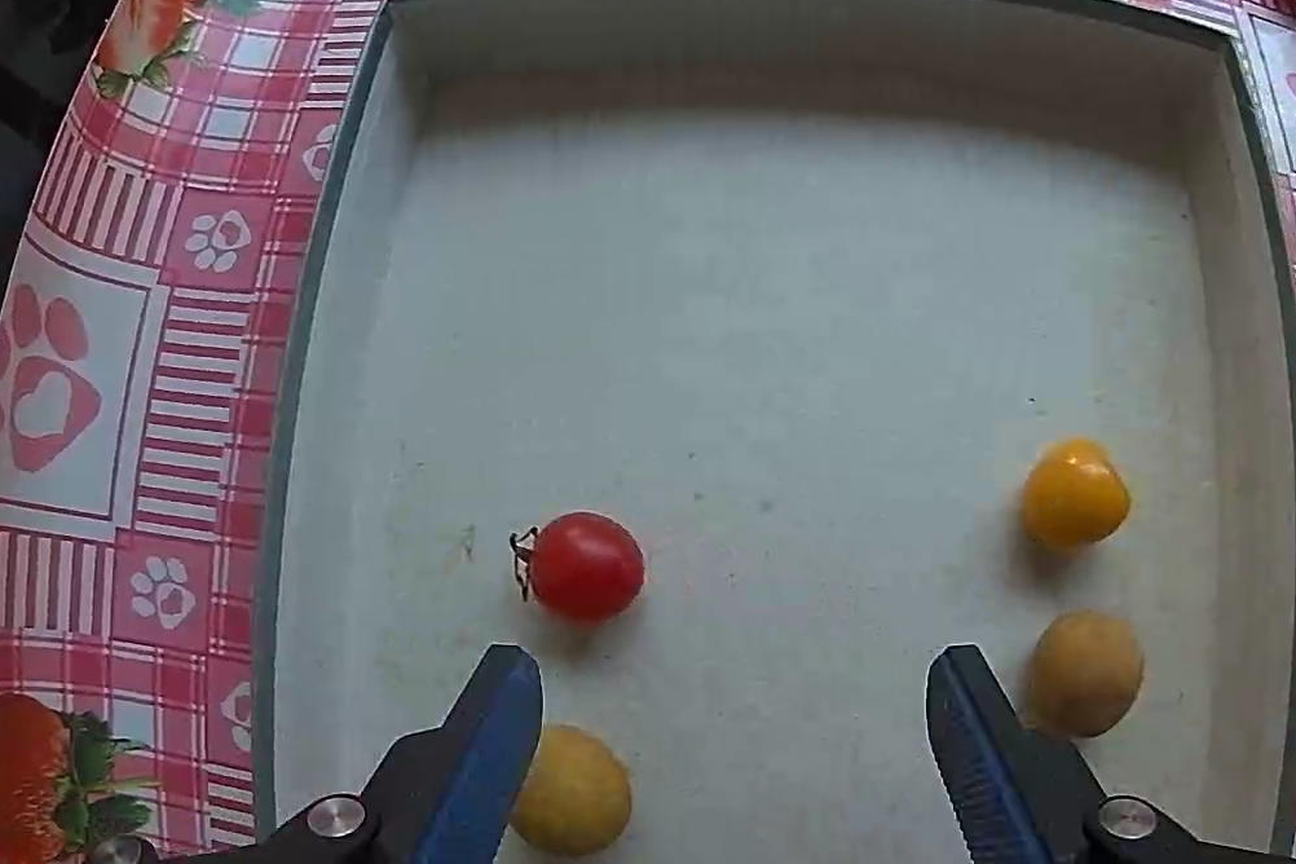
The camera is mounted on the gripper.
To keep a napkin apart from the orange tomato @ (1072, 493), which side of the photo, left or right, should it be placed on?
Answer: Left
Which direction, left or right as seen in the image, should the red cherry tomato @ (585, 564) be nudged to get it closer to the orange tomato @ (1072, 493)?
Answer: Right
